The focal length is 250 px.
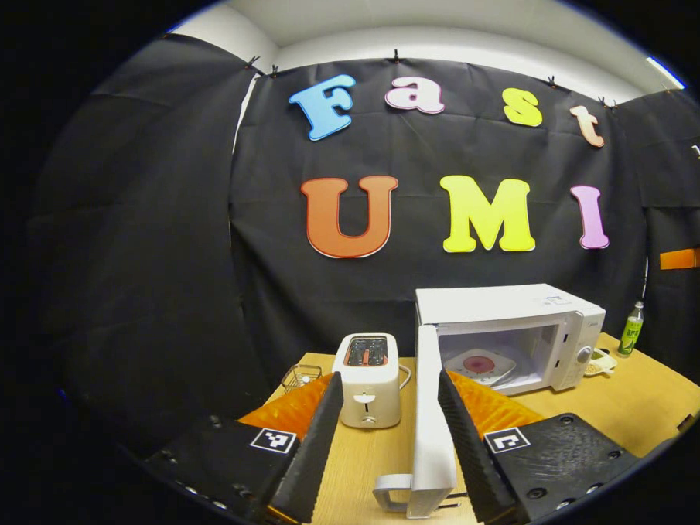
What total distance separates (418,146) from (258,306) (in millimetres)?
807

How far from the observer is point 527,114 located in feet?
2.078

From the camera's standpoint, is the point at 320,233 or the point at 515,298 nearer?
the point at 515,298

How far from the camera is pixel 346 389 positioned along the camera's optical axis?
353 mm

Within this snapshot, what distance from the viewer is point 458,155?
0.712 m

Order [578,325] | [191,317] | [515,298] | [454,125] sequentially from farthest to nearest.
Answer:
[454,125], [191,317], [515,298], [578,325]

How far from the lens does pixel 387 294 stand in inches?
29.52

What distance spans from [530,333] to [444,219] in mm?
468

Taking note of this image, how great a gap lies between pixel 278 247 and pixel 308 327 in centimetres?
30.5

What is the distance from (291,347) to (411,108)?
1049 mm

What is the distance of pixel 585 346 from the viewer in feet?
0.982

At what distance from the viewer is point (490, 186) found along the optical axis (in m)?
0.702

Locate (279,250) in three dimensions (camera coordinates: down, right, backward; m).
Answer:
(-0.042, -0.224, -0.762)

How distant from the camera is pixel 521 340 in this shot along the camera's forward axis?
19.18 inches

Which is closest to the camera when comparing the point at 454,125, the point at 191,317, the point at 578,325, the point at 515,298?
the point at 578,325

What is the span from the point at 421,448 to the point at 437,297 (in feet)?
1.437

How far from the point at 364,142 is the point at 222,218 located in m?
0.536

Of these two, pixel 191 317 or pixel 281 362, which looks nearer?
pixel 191 317

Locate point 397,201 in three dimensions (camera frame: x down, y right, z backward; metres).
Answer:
(-0.218, 0.142, -0.743)

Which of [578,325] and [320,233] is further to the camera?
[320,233]

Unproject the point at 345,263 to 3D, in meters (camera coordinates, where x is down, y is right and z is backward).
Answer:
(0.003, -0.015, -0.756)

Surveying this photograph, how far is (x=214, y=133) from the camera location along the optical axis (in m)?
0.620

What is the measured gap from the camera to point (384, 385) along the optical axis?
1.141ft
